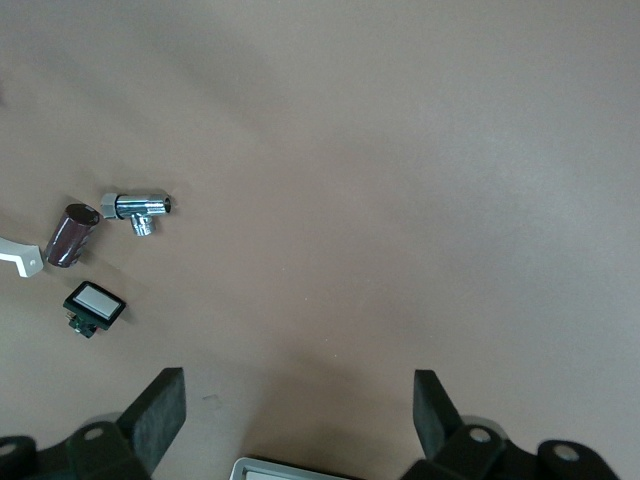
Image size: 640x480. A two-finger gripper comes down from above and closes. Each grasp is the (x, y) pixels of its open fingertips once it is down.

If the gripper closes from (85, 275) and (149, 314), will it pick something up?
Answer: No

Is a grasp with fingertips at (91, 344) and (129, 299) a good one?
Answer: Yes

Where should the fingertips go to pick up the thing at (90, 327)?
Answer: [[63, 286], [127, 324]]

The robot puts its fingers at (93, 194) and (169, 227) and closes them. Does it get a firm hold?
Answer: Yes

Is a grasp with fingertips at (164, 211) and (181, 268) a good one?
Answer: No

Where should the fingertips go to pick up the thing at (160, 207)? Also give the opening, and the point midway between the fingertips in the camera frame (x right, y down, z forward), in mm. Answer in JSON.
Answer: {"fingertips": [[136, 183], [147, 239]], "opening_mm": 58, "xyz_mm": [-173, -30, 369]}

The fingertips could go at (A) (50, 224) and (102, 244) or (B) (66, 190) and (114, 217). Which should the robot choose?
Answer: A

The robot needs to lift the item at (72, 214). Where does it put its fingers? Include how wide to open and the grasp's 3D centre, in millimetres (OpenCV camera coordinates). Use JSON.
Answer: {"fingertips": [[53, 219], [99, 246]], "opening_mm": 48, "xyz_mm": [-244, -11, 380]}

